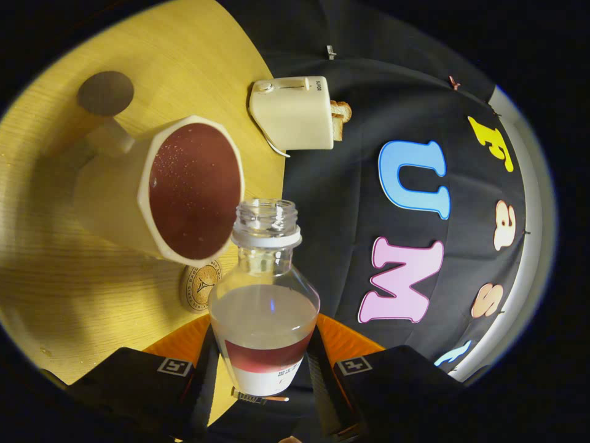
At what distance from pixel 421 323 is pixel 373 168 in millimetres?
708

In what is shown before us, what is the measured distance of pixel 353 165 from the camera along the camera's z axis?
2.171 ft

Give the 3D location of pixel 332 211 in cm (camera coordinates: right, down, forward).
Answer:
(12.5, -3.7, 66.6)

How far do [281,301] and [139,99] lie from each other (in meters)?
0.230

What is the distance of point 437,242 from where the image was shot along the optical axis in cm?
59.7

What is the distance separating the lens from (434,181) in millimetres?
609

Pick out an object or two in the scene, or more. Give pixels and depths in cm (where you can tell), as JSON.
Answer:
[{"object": "bottle", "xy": [265, 307], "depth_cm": 8.4}, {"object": "little red juice", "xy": [267, 355], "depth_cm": 8.1}, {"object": "cup", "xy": [163, 190]}, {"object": "cream toaster", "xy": [295, 114], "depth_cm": 32.9}, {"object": "round coaster", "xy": [198, 286], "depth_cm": 22.4}]

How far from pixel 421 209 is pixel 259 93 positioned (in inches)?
25.12

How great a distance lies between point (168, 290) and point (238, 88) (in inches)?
17.30

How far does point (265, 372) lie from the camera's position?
87 millimetres

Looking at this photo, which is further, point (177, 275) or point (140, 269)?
point (177, 275)

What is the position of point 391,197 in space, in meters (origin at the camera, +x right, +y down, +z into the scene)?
(0.336, -0.097, 0.635)

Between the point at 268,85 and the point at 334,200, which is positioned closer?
the point at 268,85

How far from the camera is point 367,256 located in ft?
2.094

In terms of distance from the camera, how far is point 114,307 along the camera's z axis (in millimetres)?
99

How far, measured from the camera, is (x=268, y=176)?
526 mm

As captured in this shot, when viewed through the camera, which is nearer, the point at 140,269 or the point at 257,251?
the point at 257,251

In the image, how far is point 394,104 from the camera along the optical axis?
63.7 centimetres
